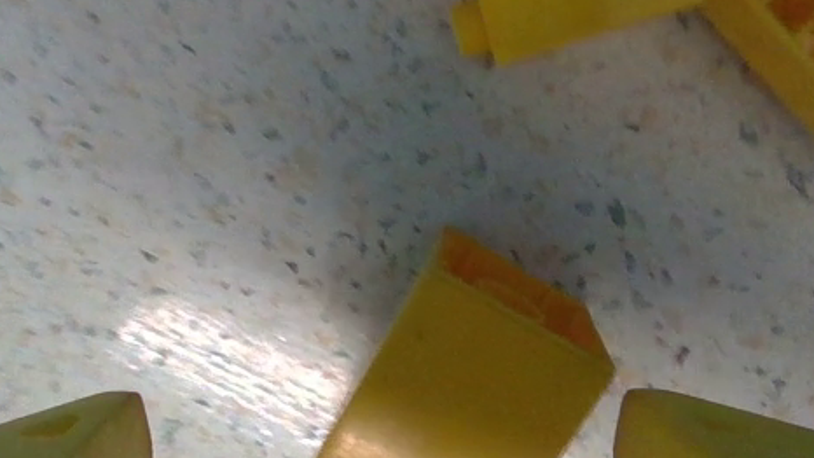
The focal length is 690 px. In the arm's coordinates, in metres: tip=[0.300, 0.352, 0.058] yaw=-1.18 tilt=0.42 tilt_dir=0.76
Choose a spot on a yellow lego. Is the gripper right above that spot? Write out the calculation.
Yellow lego: at (491, 367)
Spot straight below the gripper: (392, 396)
Gap right in the picture ≈ 0.015 m
Gap up in the picture ≈ 0.005 m
Picture right, in the arm's axes = (cos(yaw), sin(yaw)) = (cos(-1.18), sin(-1.18)) = (0.381, -0.925)
Picture up, in the arm's axes = (-sin(yaw), cos(yaw)) = (0.925, 0.381)
Move = gap right × picture right + gap up × picture up = 0.015 × (0.381, -0.925) + 0.005 × (0.925, 0.381) = (0.010, -0.012) m
Target = tip + move = (0.300, 0.352) + (0.010, -0.012) = (0.310, 0.340) m
Length of the move = √(0.010² + (-0.012)²) = 0.016 m
Lined up (within 0.02 m)? 0.016 < 0.02, so yes
